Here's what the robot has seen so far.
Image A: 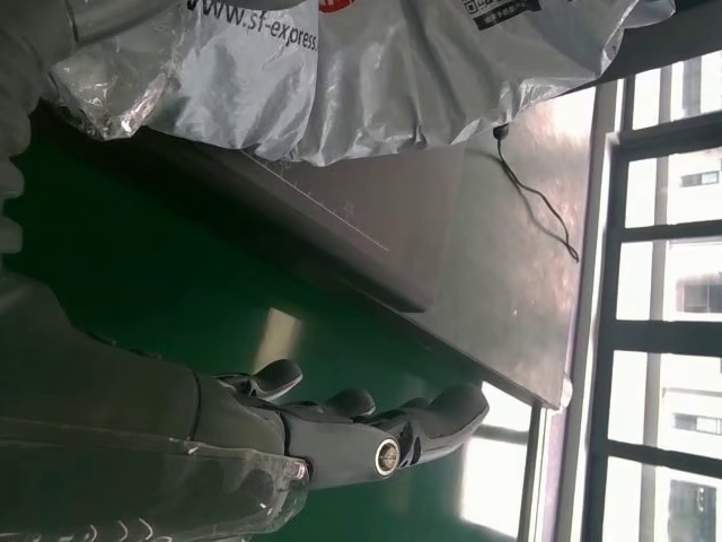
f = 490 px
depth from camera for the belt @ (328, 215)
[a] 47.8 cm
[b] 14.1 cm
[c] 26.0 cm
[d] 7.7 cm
c
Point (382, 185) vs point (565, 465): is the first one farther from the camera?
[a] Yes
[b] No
b
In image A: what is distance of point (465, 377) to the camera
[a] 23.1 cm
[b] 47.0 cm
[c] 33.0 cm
b
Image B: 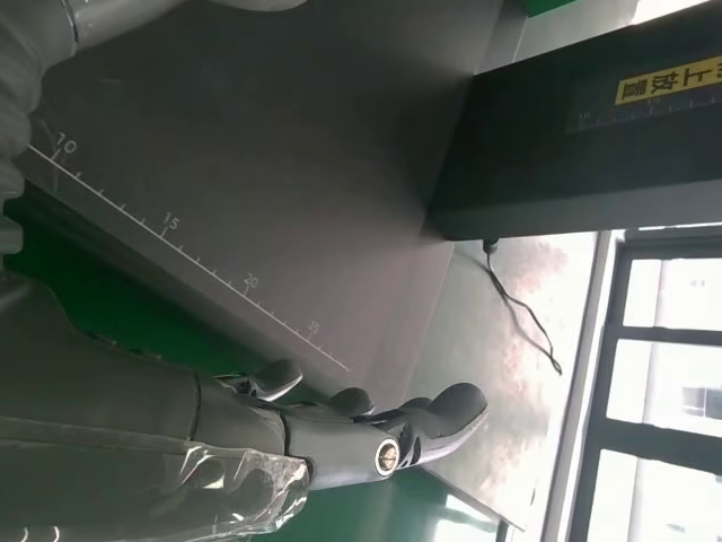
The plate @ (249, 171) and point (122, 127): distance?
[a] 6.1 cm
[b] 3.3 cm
a
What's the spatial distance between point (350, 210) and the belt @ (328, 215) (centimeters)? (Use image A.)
1.8 cm
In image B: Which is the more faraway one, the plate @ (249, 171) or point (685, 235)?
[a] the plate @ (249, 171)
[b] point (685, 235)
b
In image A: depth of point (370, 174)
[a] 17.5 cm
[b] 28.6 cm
b
